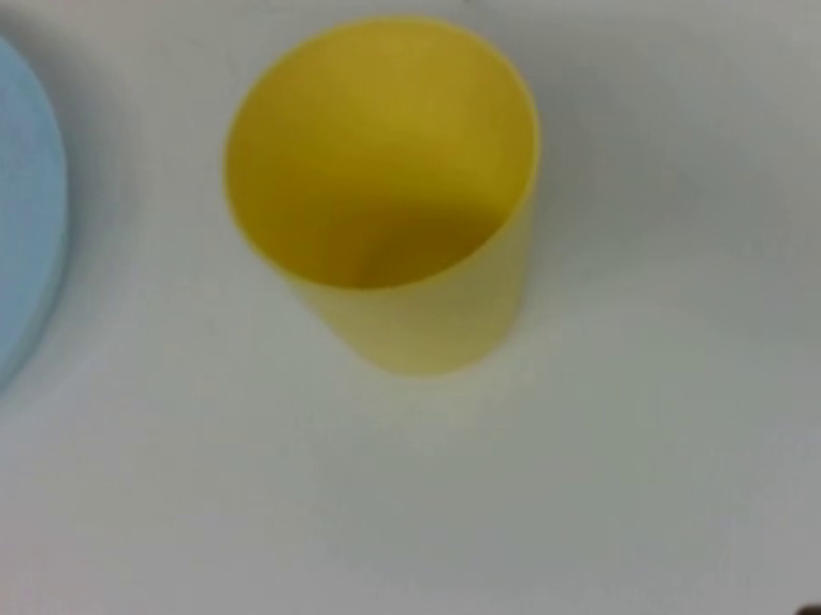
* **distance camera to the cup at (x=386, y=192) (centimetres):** 33.0
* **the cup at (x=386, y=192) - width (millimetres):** 75
